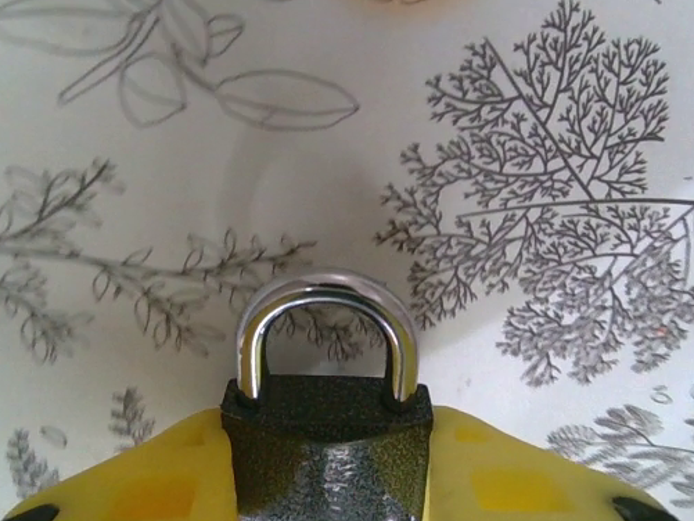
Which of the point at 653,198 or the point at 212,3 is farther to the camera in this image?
the point at 653,198

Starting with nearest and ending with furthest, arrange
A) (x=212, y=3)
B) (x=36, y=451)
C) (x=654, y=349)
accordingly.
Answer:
(x=212, y=3), (x=36, y=451), (x=654, y=349)

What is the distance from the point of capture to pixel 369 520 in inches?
3.49

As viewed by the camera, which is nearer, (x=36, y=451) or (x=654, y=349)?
(x=36, y=451)

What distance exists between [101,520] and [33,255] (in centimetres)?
3.9

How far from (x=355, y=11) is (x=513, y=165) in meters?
0.04

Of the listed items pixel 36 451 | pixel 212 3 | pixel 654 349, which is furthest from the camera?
pixel 654 349

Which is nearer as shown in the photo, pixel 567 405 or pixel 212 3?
pixel 212 3

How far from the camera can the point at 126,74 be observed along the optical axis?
0.07m

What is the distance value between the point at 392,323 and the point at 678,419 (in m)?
0.09

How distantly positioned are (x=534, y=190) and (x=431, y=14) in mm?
36

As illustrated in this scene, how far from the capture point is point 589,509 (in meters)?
0.06

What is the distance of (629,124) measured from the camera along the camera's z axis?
0.309ft

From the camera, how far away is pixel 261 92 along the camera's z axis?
0.08m

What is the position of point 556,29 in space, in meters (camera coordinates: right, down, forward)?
(0.032, -0.036, 0.083)

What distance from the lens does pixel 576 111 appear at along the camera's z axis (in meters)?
0.09

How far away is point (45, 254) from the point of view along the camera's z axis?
0.257 feet

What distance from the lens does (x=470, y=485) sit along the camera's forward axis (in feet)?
0.23

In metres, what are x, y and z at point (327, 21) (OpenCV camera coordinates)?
(-0.003, -0.033, 0.074)

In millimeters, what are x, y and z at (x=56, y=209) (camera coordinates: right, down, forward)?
(-42, -7, 76)

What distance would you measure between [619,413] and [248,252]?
97 millimetres

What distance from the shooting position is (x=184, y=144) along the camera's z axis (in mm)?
77

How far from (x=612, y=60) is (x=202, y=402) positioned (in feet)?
0.30
